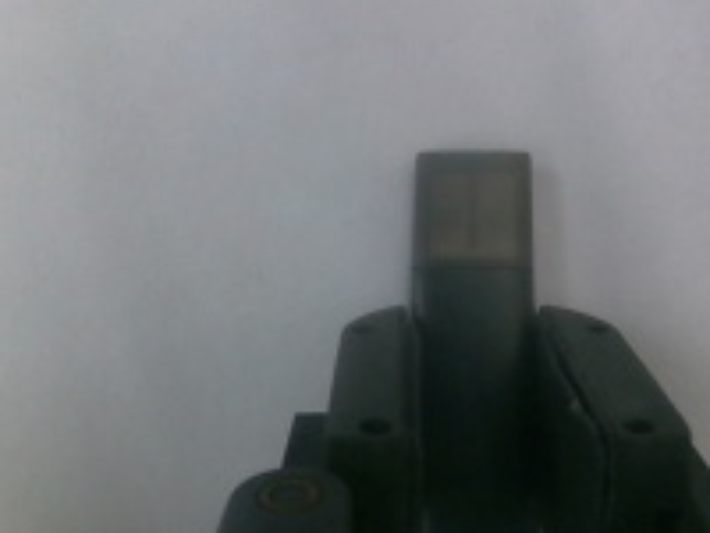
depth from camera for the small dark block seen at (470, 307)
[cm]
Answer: 8.8 cm
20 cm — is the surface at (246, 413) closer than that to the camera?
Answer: yes
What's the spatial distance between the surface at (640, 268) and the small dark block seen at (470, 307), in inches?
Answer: 1.3 in
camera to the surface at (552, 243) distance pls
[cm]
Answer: 10.9 cm
